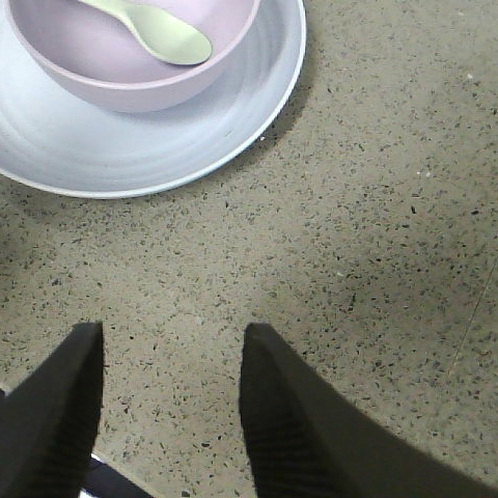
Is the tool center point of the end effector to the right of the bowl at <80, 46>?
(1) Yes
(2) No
1
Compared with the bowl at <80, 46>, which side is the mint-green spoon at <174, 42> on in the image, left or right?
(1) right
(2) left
1
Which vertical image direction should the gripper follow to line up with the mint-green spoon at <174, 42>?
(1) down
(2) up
2
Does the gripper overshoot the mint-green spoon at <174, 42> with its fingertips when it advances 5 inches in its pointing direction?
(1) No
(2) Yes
1
